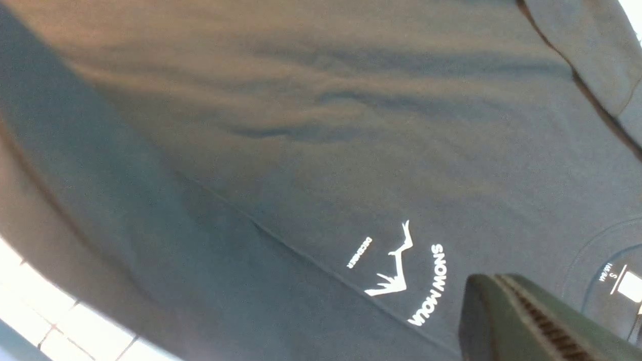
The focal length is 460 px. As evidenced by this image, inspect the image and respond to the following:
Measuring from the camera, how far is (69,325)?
32.1cm

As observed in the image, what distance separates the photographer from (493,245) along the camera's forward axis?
1.224ft

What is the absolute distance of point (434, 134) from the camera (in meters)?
0.39

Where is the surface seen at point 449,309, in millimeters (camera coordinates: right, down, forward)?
(100, 101, 355)

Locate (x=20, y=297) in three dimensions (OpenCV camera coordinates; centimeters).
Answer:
(-20.7, 8.1, 32.1)

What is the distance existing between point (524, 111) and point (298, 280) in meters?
0.25

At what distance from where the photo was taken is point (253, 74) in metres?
0.38

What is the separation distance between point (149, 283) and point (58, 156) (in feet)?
0.38

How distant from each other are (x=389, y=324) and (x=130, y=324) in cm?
18.6

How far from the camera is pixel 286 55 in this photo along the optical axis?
392mm

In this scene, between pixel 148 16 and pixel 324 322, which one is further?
pixel 148 16

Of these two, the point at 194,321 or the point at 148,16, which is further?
the point at 148,16

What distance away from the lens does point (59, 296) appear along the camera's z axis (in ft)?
1.06

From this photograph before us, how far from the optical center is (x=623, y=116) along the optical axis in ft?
1.38

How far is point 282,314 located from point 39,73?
26.2 centimetres

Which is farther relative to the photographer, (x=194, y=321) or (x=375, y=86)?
(x=375, y=86)

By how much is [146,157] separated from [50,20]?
0.457 ft

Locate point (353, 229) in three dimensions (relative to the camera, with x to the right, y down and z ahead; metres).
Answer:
(0.026, 0.039, 0.361)

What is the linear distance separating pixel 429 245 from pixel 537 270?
92 millimetres

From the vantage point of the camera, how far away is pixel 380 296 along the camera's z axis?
350mm

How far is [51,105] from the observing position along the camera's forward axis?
356mm
